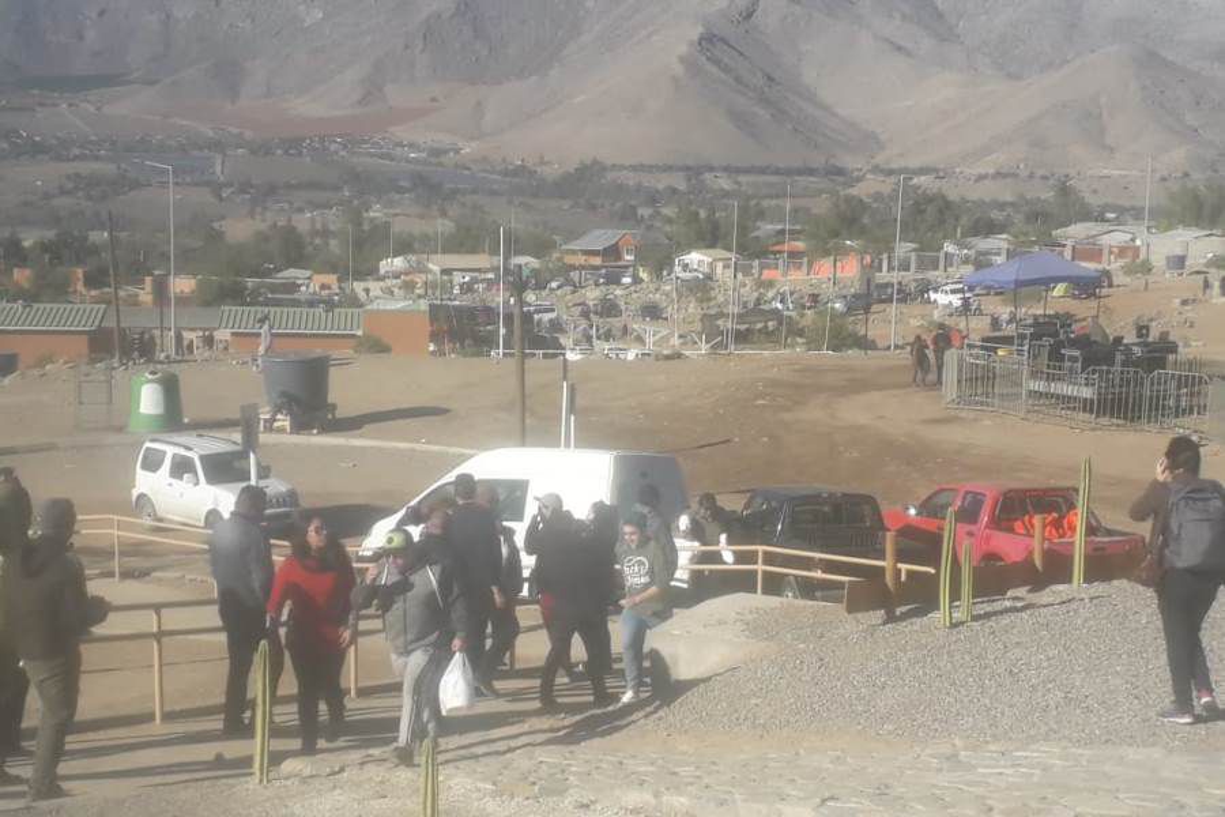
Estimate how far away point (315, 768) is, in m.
8.344
